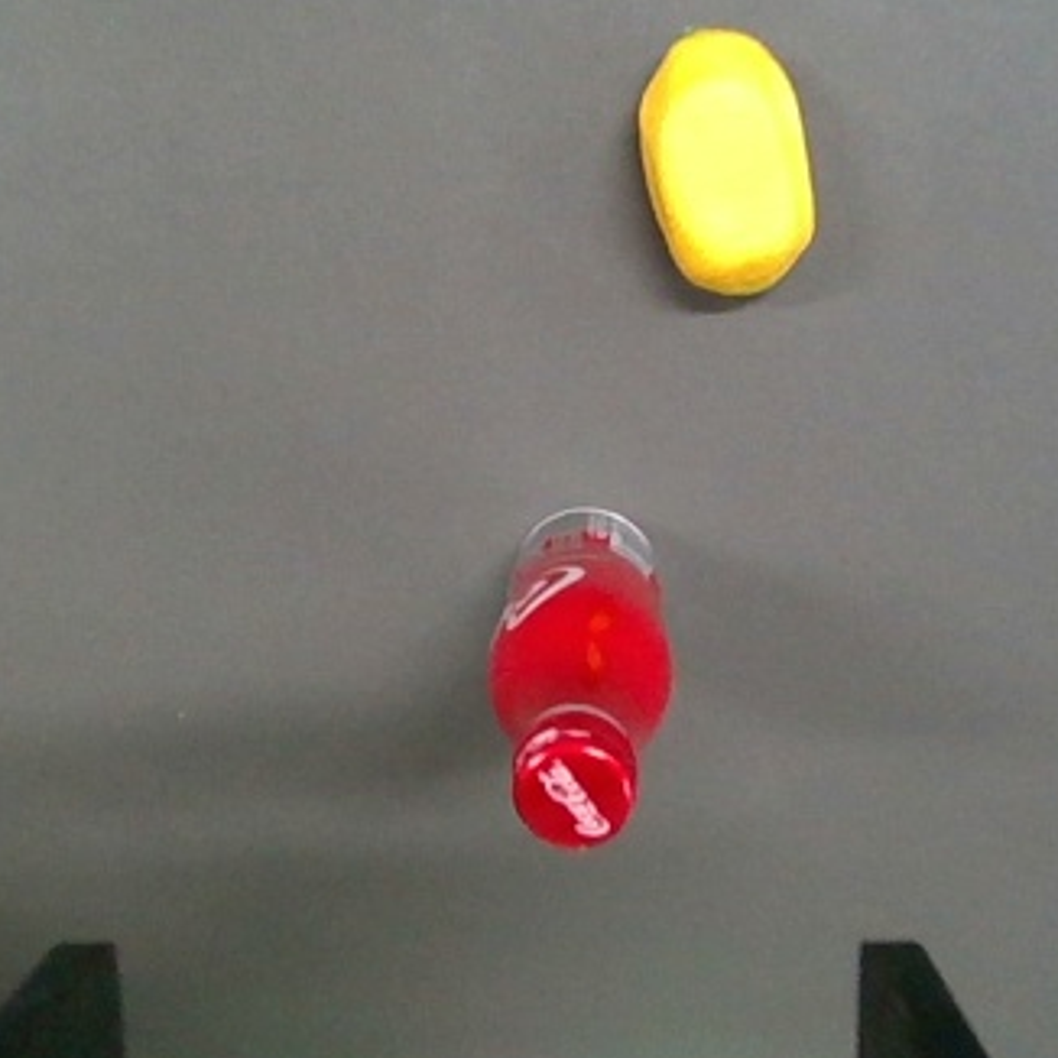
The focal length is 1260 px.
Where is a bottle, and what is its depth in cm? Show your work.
Location: (579, 663)
Endpoints: (491, 676), (670, 676)
Size in the image = 670 - 491 = 179 px
Actual size: about 4.7 cm
Depth = focal length * actual size / size in the image = 1260 * 4.7 / 179 = 33.1 cm
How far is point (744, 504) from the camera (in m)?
0.451
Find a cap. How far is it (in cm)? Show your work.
Location: (579, 764)
Endpoints: (576, 709), (576, 845)
Size in the image = 845 - 709 = 136 px
Actual size: about 3.0 cm
Depth = focal length * actual size / size in the image = 1260 * 3.0 / 136 = 27.8 cm
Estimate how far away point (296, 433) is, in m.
0.447
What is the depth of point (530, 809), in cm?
27.6
